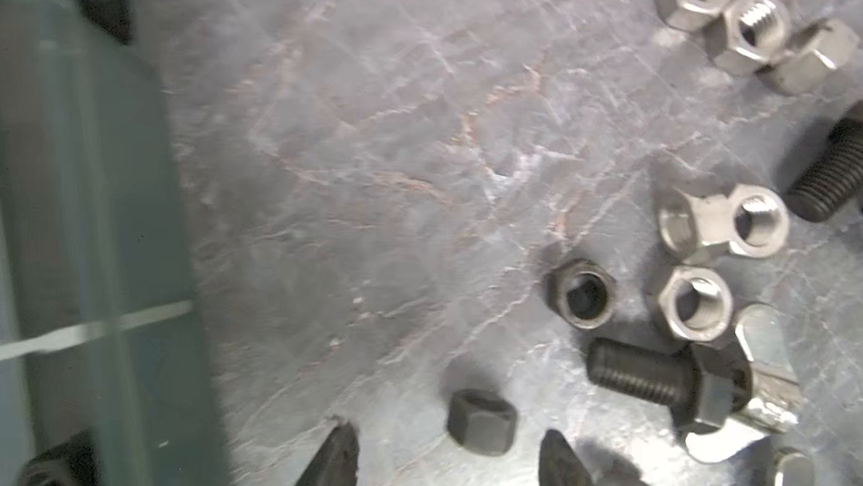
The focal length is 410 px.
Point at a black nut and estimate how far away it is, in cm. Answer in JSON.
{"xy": [482, 418], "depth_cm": 12.5}
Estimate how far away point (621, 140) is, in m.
0.15
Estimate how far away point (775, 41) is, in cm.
14.4
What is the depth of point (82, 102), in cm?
10.2
